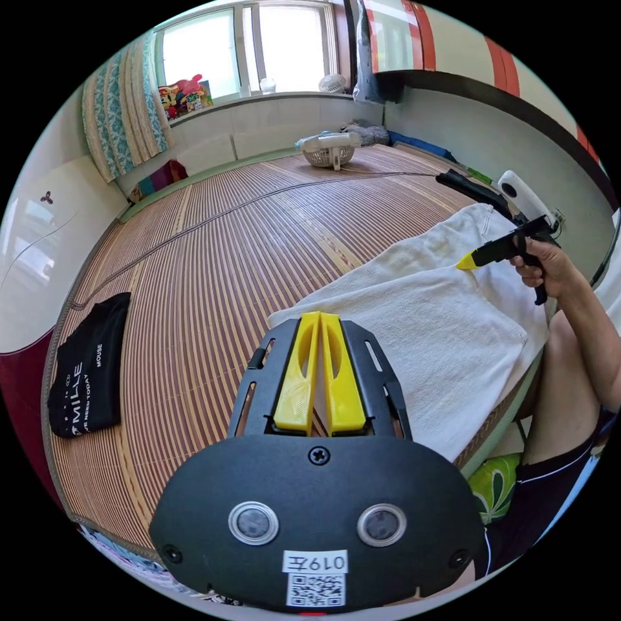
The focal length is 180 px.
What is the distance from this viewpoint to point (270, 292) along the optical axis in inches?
14.23

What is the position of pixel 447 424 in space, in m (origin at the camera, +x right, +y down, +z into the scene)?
(0.182, 0.151, 0.180)

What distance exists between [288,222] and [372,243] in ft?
0.833

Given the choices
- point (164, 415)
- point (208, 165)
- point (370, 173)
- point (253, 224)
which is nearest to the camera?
point (164, 415)

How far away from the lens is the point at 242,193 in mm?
718

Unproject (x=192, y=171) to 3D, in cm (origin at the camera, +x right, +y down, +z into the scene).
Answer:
(-125.6, -146.8, 125.7)

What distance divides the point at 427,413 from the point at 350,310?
7.29 inches

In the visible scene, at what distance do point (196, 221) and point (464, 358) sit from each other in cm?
95.6

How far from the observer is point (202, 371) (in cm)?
27.9

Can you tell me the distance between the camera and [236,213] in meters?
0.591

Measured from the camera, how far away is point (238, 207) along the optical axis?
2.023 ft

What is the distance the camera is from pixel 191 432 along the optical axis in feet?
0.721

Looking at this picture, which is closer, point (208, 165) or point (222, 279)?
point (222, 279)

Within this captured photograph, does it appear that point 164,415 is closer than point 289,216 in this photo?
Yes

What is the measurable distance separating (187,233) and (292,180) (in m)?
0.542

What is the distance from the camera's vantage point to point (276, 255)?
421 millimetres

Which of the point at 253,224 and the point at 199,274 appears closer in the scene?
the point at 199,274

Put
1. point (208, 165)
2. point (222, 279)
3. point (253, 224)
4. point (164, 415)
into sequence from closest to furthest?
point (164, 415) → point (222, 279) → point (253, 224) → point (208, 165)

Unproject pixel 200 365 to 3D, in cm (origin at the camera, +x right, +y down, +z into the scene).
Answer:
(-20.9, 9.5, 28.6)

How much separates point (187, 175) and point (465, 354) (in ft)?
7.838

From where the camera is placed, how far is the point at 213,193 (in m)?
0.805

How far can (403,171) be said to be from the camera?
84.5 centimetres

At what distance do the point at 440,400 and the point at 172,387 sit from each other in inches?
17.62
